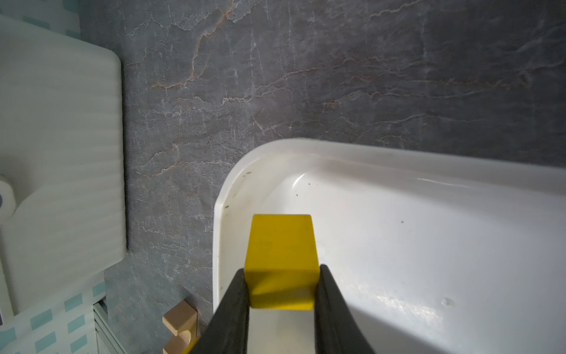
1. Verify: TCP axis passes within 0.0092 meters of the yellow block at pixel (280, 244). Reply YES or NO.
NO
